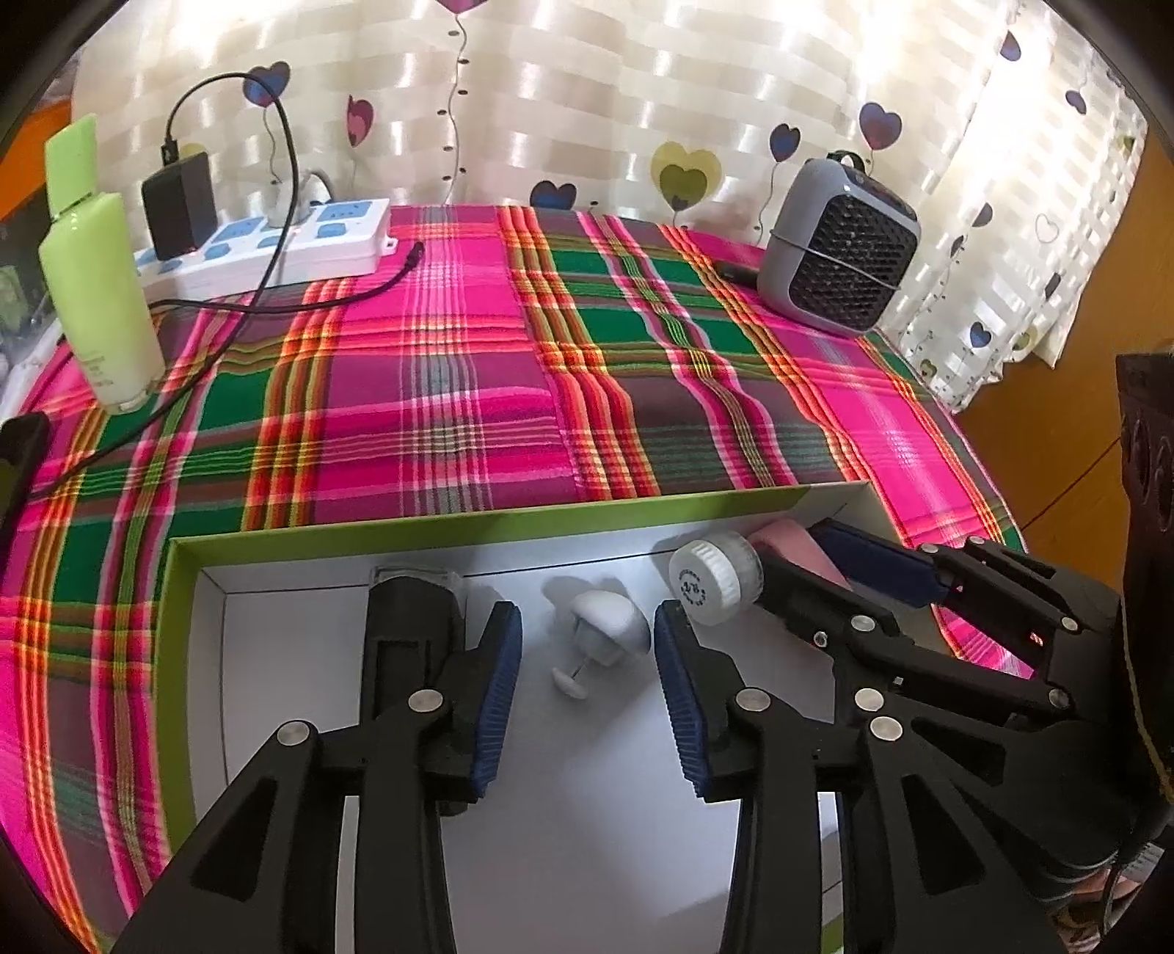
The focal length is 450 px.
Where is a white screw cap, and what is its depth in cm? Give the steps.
Location: (715, 574)
Edge pixels: (700, 539), (734, 615)
Size in pixels = √((734 − 700)² + (615 − 539)²) = 83 px
Real size ≈ 2.5 cm
Distance from the camera = focal length × real size ÷ size in pixels = 450 × 2.5 ÷ 83 = 13.6 cm
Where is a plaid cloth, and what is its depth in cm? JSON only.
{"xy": [552, 356], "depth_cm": 20.8}
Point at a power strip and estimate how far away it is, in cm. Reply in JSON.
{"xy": [344, 240], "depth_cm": 20.1}
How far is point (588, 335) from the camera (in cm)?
22.8
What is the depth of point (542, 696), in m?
0.12
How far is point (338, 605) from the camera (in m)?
0.12
